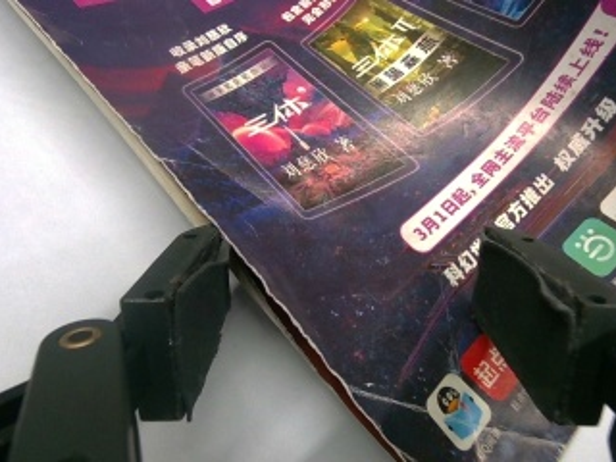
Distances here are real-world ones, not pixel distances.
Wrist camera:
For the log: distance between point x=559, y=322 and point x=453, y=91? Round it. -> 10 cm
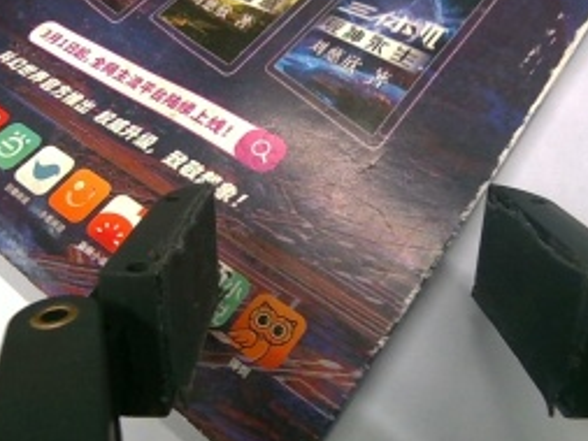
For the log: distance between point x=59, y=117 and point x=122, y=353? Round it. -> 10 cm
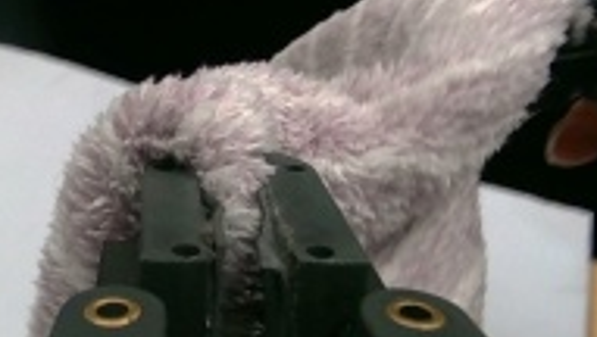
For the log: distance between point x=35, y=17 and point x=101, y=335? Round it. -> 138 cm
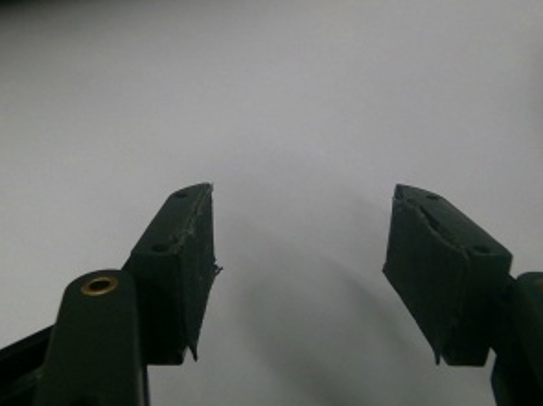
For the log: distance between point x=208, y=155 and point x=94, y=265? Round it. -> 6 cm
